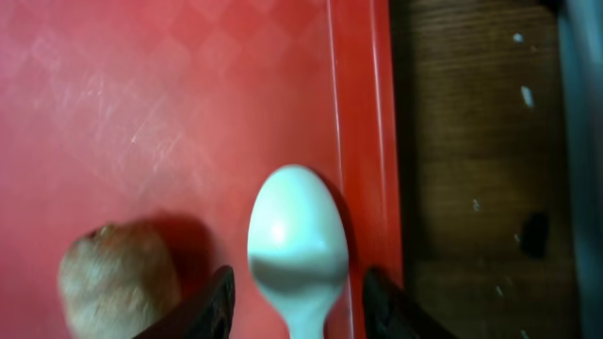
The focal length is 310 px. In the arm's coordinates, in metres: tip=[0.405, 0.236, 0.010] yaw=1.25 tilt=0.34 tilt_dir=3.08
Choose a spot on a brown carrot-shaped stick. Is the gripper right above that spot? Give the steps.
Brown carrot-shaped stick: pixel (118, 277)
Going straight down, the gripper lands at: (299, 275)
Offset right in the picture ≈ -0.051 m
Offset up in the picture ≈ 0.004 m
Picture right, in the arm's axes = (cos(yaw), sin(yaw)) = (cos(1.25), sin(1.25)) = (0.315, 0.949)
Picture up, in the arm's axes = (-sin(yaw), cos(yaw)) = (-0.949, 0.315)
Move = offset right · picture right + offset up · picture up = -0.051 · (0.315, 0.949) + 0.004 · (-0.949, 0.315) = (-0.020, -0.047) m
Goal = tip + move = (0.405, 0.236) + (-0.020, -0.047) = (0.385, 0.189) m
Distance to move = √((-0.020)² + (-0.047)²) = 0.051 m
Lined up (within 0.02 m)? 0.051 ≥ 0.02, so no
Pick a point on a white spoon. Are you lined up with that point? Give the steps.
White spoon: pixel (297, 231)
Going straight down, the gripper lands at: (299, 275)
Offset right in the picture ≈ -0.001 m
Offset up in the picture ≈ 0.015 m
Picture right, in the arm's axes = (cos(yaw), sin(yaw)) = (cos(1.25), sin(1.25)) = (0.315, 0.949)
Picture up, in the arm's axes = (-sin(yaw), cos(yaw)) = (-0.949, 0.315)
Move = offset right · picture right + offset up · picture up = -0.001 · (0.315, 0.949) + 0.015 · (-0.949, 0.315) = (-0.015, 0.004) m
Goal = tip + move = (0.405, 0.236) + (-0.015, 0.004) = (0.390, 0.240) m
Distance to move = √((-0.015)² + 0.004²) = 0.016 m
Lined up (within 0.02 m)? 0.016 < 0.02, so yes
